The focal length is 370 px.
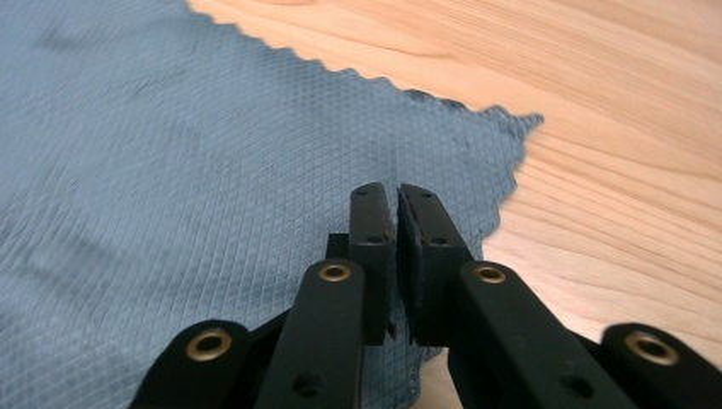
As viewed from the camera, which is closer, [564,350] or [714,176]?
[564,350]

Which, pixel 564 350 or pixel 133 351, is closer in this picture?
pixel 564 350

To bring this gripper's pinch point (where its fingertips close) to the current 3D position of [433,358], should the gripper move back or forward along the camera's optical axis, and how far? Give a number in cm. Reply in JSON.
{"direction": "back", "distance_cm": 2.8}

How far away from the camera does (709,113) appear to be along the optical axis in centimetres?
13.8

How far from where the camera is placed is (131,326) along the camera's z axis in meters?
0.085

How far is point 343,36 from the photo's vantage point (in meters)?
0.151

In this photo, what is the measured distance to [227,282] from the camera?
90 millimetres

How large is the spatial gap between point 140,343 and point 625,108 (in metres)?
0.174

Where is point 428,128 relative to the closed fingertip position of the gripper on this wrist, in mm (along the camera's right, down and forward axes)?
(13, -30, 4)

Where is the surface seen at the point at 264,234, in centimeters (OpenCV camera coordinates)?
(-2.5, 0.8, 9.6)

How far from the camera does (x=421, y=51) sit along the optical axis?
0.149m

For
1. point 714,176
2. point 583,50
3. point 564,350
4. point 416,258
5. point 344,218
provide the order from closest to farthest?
point 564,350 → point 416,258 → point 344,218 → point 714,176 → point 583,50

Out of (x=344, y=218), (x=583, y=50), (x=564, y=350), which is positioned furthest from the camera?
(x=583, y=50)

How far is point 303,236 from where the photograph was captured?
96mm

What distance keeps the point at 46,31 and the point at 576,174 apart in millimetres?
210

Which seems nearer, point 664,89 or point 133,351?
point 133,351

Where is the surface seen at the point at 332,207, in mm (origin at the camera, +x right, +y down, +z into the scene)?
(-7, 1, 100)

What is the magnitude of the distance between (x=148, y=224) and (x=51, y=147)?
4.3 cm

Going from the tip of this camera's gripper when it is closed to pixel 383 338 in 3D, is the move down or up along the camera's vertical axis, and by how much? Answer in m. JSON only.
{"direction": "down", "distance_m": 0.022}

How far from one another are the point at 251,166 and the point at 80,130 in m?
0.056

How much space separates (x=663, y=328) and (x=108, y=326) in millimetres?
145

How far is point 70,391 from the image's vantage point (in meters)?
0.079

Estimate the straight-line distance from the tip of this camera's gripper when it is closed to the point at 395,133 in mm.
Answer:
29

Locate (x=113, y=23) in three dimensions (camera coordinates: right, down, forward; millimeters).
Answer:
(-102, -75, 152)

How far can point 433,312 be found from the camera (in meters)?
0.075

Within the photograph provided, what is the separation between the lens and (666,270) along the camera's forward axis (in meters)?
0.111

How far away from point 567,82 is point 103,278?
167 millimetres
